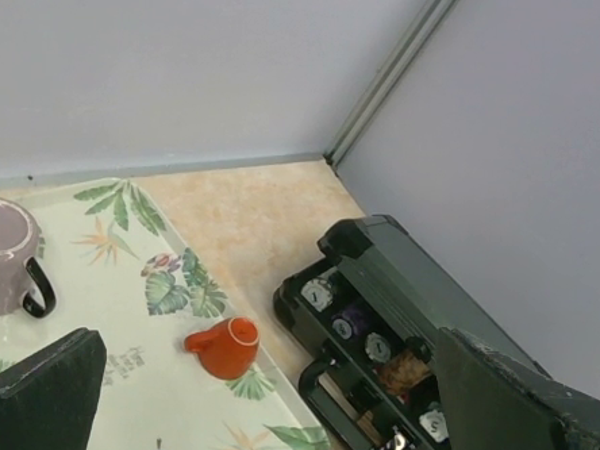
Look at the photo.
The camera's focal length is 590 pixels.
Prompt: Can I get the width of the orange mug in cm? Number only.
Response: 6.9

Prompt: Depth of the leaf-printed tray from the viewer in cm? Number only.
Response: 59.4

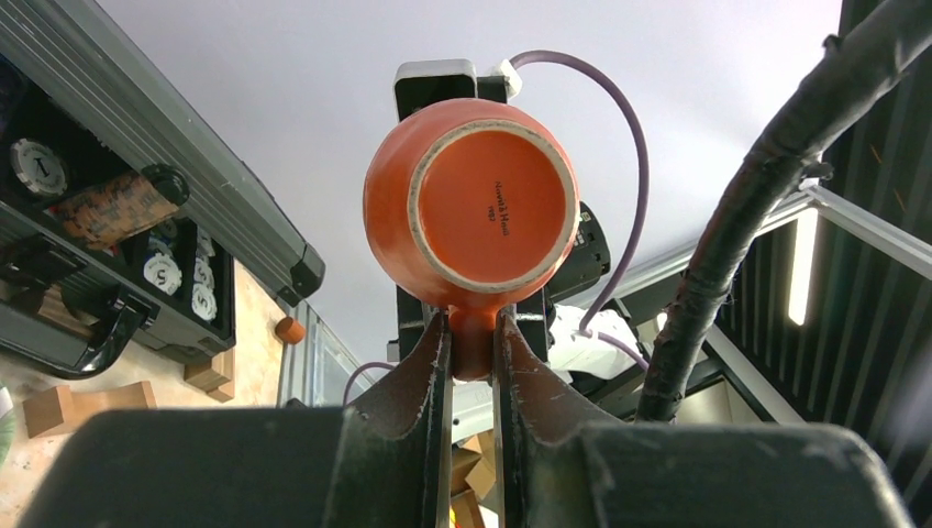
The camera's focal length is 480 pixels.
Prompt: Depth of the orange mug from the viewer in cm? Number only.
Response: 10.7

